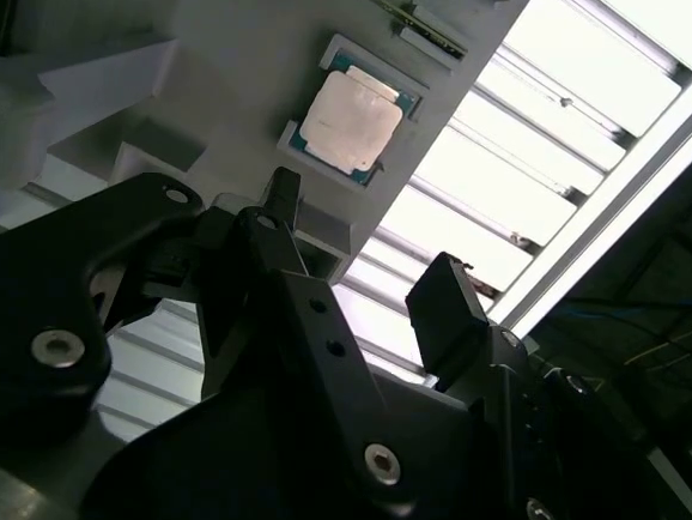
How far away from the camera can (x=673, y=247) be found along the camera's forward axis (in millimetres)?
1212

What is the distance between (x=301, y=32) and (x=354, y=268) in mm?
143

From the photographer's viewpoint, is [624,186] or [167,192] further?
[624,186]

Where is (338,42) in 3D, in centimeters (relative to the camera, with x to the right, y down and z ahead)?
(-0.4, -10.4, 22.5)

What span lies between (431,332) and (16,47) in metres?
0.251

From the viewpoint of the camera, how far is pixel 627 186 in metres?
0.281

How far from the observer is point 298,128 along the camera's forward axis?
245 mm

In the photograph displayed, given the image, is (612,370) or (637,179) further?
(612,370)

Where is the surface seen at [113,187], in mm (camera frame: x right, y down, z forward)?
(-48, -15, 95)

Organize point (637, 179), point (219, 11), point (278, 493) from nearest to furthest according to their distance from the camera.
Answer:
1. point (278, 493)
2. point (219, 11)
3. point (637, 179)

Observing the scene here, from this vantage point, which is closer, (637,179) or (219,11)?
(219,11)

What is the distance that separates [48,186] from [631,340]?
147.5 cm

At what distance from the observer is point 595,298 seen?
1.254 metres

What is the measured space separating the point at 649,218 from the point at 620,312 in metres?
0.268

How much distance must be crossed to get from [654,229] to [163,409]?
1.232 meters

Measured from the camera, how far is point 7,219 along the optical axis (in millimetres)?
285

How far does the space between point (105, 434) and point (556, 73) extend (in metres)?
0.267

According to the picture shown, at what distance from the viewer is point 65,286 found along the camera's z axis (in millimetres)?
69

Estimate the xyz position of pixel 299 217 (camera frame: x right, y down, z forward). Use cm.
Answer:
(-2.5, -2.3, 25.6)

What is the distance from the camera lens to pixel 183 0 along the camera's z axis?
225mm

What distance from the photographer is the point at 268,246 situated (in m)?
0.102

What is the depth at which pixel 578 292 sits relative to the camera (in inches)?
49.50

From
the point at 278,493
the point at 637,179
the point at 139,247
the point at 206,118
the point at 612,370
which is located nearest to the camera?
the point at 278,493
